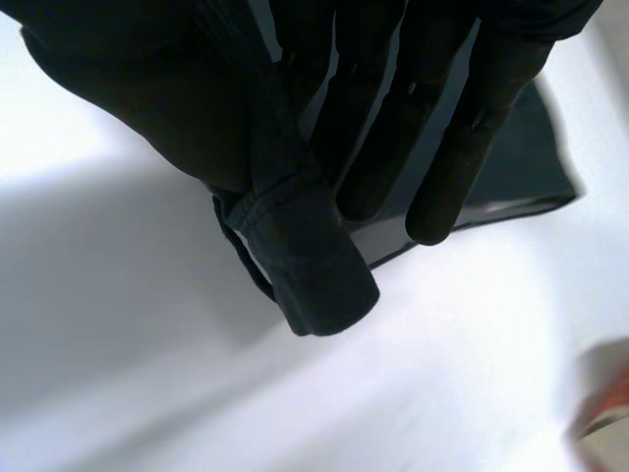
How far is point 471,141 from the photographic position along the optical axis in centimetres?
12.1

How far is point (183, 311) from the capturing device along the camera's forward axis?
0.185 metres

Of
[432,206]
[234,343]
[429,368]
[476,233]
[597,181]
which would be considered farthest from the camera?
[597,181]

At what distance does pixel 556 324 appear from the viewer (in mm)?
324

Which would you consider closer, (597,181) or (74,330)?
(74,330)

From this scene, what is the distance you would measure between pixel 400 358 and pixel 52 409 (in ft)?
0.576

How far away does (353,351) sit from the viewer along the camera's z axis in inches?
8.50

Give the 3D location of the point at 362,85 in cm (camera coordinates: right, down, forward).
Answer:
(1.7, -4.8, 12.7)

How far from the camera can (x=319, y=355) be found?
0.205 meters

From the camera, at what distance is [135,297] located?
0.579 ft

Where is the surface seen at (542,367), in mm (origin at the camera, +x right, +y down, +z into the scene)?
(180, 105, 299)

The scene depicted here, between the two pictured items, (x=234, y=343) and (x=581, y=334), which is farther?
(x=581, y=334)

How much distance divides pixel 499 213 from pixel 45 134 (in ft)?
1.006

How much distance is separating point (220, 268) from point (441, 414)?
0.530ft

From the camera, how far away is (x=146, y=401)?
0.171 m

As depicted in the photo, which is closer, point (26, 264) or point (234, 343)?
point (26, 264)

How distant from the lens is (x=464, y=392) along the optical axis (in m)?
0.251

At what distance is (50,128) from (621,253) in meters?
0.538

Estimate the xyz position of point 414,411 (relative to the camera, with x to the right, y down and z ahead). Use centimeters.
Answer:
(6.1, 10.5, 22.7)

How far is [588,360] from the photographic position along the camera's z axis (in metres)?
0.334

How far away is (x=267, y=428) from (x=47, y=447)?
0.300 feet

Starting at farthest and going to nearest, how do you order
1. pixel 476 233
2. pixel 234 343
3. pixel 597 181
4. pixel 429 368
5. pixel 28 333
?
pixel 597 181
pixel 476 233
pixel 429 368
pixel 234 343
pixel 28 333

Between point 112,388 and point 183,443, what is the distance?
0.133ft
